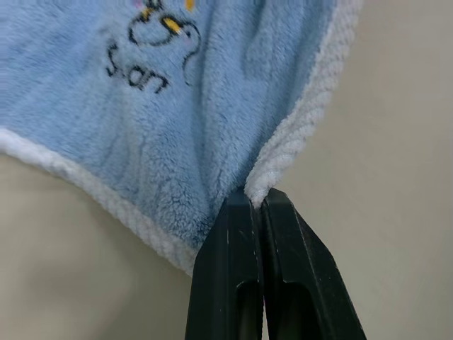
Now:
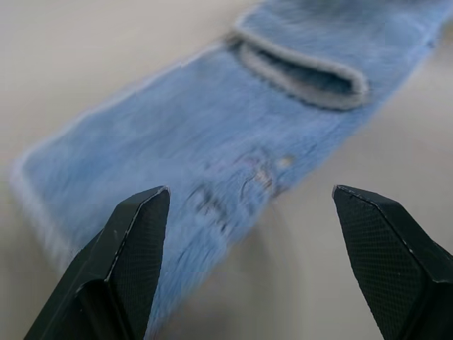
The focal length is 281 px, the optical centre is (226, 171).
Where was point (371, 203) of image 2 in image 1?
on the gripper
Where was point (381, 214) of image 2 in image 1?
on the gripper
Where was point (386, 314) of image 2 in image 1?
on the gripper
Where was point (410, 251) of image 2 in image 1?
on the gripper
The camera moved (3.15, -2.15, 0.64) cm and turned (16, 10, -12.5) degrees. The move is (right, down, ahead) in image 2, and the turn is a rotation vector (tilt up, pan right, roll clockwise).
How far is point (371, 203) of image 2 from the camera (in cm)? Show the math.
Match in image 1: it moves with the camera, so can't triangulate
Depth by eye ≈ 7.8 cm
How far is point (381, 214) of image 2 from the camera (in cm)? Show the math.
Match in image 1: it moves with the camera, so can't triangulate
Depth by eye ≈ 7.3 cm
